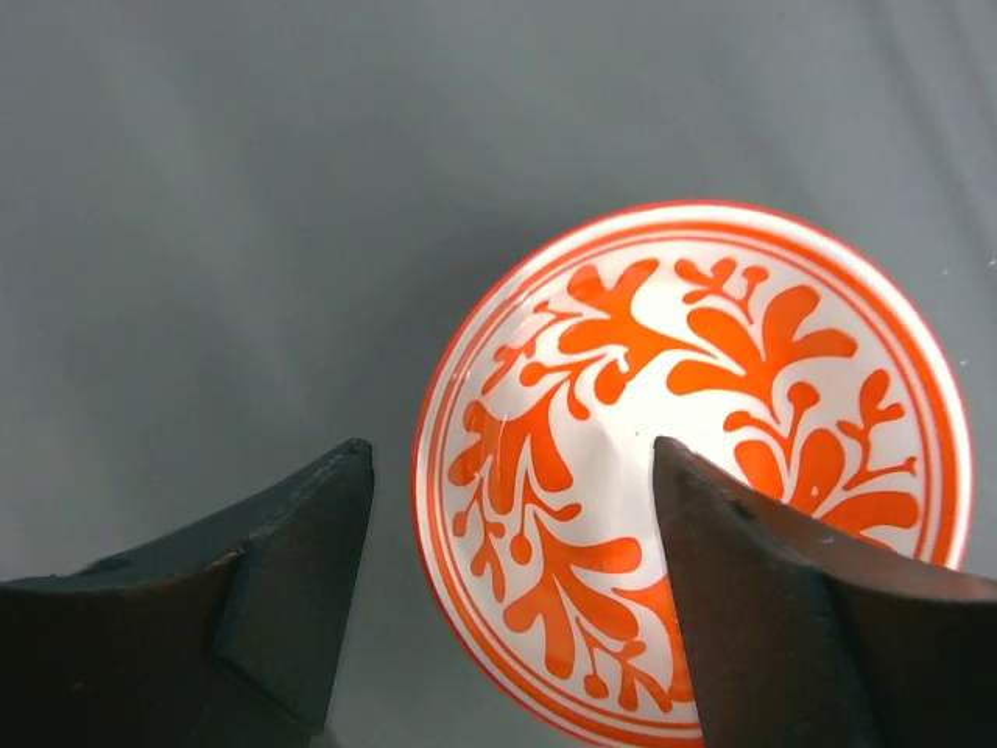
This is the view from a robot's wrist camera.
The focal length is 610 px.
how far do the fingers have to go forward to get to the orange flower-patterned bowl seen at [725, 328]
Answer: Approximately 2.7cm.
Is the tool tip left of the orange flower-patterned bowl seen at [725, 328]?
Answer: Yes
